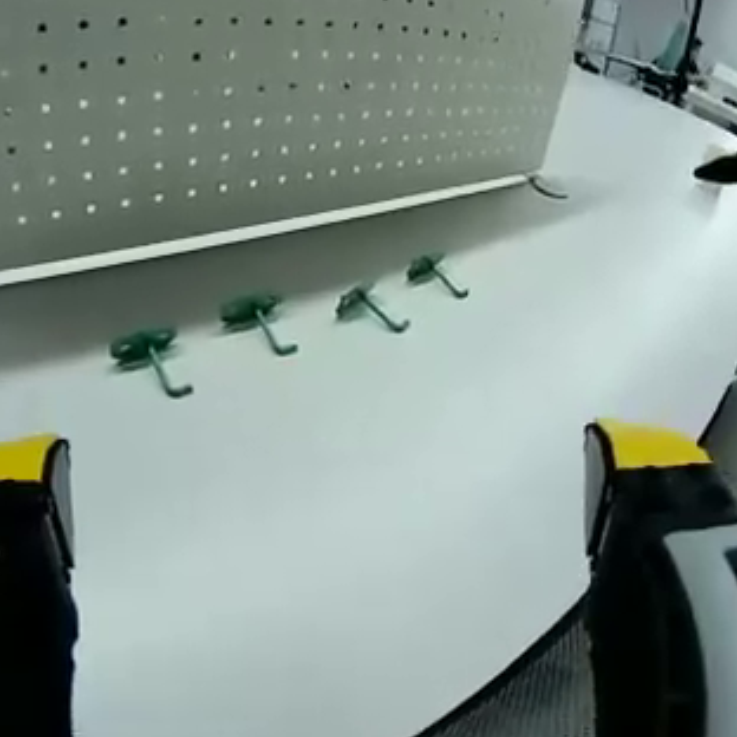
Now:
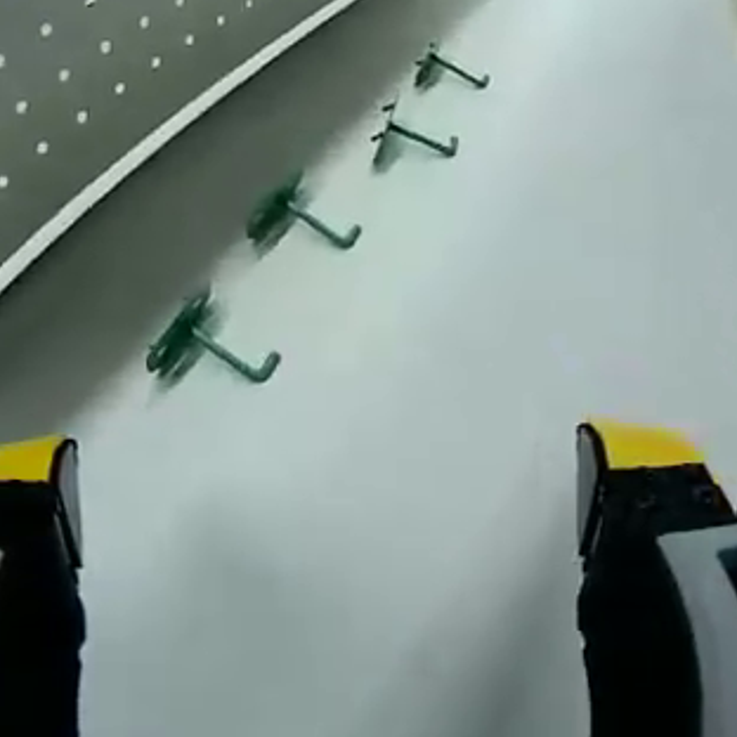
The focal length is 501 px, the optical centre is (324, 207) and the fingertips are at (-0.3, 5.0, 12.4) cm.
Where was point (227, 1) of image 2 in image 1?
[291, 167]
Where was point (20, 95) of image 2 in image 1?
[125, 163]
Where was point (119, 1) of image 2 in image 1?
[211, 136]
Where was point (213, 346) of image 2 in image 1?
[158, 365]
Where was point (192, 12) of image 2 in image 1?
[261, 165]
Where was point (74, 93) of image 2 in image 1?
[160, 180]
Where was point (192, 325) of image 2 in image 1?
[152, 345]
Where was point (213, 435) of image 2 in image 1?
[124, 409]
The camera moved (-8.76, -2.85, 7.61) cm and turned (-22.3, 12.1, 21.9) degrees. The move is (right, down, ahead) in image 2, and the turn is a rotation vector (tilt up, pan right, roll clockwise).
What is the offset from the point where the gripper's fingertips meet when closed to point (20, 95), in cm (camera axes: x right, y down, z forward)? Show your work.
Match in image 1: (125, 163)
Lens distortion: too large to triangulate
Depth ≈ 19.0 cm
Right of the camera ≈ -13.6 cm
Down from the camera ≈ -5.0 cm
Offset = (right, down, depth) - fingertips = (-13.6, -5.0, 19.0) - (-0.3, 5.0, 12.4) = (-13.3, -10.0, 6.6) cm
Between the fingers? no
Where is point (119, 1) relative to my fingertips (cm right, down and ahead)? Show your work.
Match in image 1: (211, 136)
Lens distortion: too large to triangulate
Depth ≈ 21.4 cm
Right of the camera ≈ -10.0 cm
Down from the camera ≈ -10.0 cm
Offset = (right, down, depth) - fingertips = (-10.0, -10.0, 21.4) - (-0.3, 5.0, 12.4) = (-9.7, -15.0, 9.0) cm
Between the fingers? no
